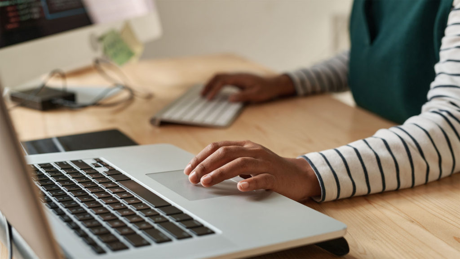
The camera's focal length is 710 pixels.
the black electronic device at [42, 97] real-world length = 0.1 m.
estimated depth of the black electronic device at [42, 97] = 1.3 m.
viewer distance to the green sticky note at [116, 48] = 1.4 m.
